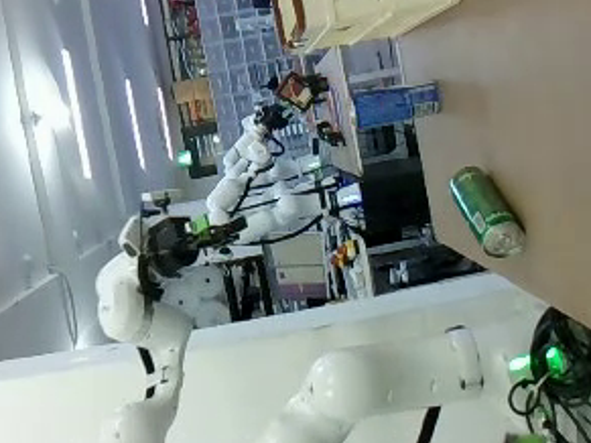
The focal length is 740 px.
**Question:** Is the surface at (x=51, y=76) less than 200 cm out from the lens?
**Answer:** no

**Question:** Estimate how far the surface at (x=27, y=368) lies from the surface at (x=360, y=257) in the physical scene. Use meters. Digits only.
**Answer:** 1.290

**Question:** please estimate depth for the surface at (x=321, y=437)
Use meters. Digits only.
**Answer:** 0.974

